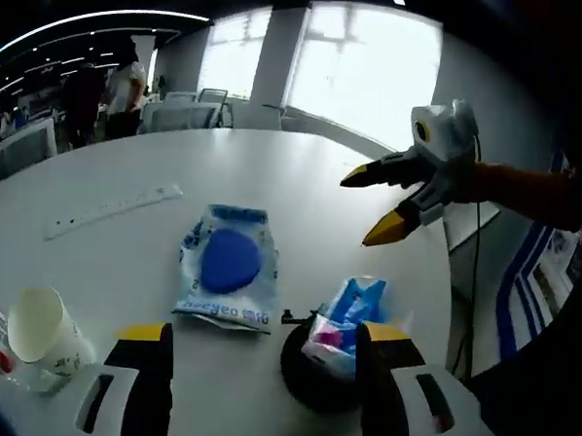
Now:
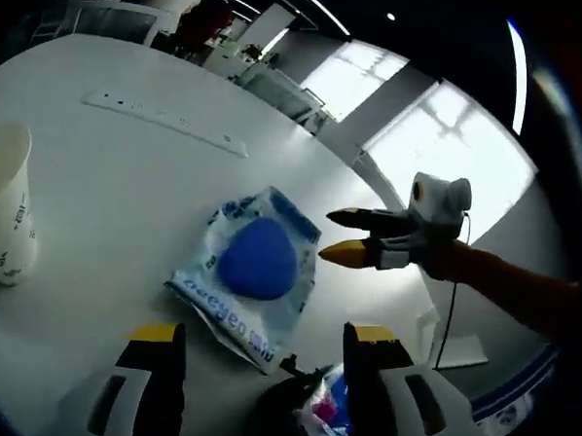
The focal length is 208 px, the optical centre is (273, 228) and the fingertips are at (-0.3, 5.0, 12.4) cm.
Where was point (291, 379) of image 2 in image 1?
[297, 327]
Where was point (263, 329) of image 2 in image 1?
[252, 305]
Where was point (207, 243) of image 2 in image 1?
[186, 274]
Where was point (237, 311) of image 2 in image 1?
[227, 304]
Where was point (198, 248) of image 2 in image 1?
[181, 281]
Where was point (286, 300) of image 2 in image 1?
[261, 276]
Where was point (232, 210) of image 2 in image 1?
[191, 242]
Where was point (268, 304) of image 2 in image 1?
[248, 286]
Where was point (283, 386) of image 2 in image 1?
[293, 335]
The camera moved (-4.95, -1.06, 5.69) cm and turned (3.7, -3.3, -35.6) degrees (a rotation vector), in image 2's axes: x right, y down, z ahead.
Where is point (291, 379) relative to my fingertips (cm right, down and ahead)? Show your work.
Same point in image 1: (297, 327)
Lens distortion: too large to triangulate
Depth ≈ 14.3 cm
Right of the camera ≈ 1.6 cm
Down from the camera ≈ 12.9 cm
From the fingertips = (right, down, depth) - fingertips = (1.6, 12.9, 14.3) - (-0.3, 5.0, 12.4) = (1.9, 7.9, 1.9) cm
Is that point where the fingertips would close? no
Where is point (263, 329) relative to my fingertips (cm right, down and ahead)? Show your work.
Same point in image 1: (252, 305)
Lens distortion: too large to triangulate
Depth ≈ 15.5 cm
Right of the camera ≈ -0.8 cm
Down from the camera ≈ 8.3 cm
From the fingertips = (right, down, depth) - fingertips = (-0.8, 8.3, 15.5) - (-0.3, 5.0, 12.4) = (-0.5, 3.3, 3.1) cm
Is that point where the fingertips would close? no
